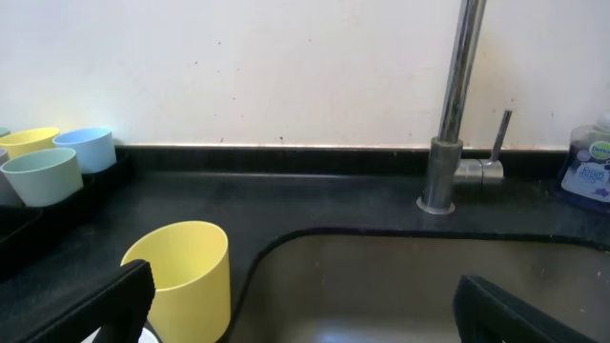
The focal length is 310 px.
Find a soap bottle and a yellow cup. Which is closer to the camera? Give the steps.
Soap bottle: at (581, 187), depth: about 41.7 cm
Yellow cup: at (183, 248), depth: about 26.8 cm
Comparison: 26.8 < 41.7
Closer: yellow cup
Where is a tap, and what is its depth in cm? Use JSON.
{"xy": [450, 170], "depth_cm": 37.8}
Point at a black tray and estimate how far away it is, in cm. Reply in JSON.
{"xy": [34, 227], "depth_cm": 34.6}
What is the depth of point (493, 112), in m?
0.460
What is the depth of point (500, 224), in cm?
38.3
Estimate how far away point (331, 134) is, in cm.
49.1
